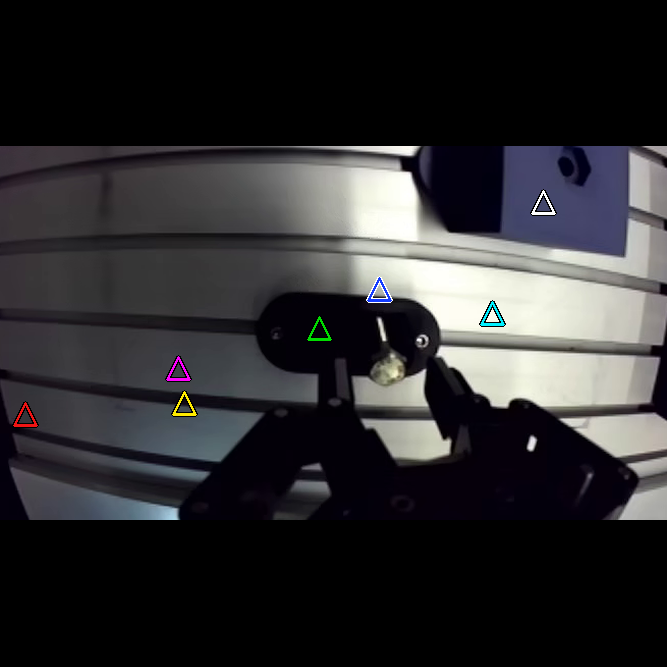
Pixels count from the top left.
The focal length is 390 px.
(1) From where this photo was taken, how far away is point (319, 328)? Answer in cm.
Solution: 21.4
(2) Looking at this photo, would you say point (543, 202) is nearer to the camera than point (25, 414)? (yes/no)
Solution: yes
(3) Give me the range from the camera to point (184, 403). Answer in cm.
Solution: 24.0
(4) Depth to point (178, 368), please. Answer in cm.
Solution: 23.0
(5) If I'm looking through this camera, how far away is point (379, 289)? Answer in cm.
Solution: 22.2
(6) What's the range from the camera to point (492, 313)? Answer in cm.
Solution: 22.6
